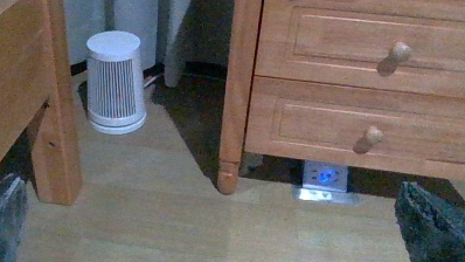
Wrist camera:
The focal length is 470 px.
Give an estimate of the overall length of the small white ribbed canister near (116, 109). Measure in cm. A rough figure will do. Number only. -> 21
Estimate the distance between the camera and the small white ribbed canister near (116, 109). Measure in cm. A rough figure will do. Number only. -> 94
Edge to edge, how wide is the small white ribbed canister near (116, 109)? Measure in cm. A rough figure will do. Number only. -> 11
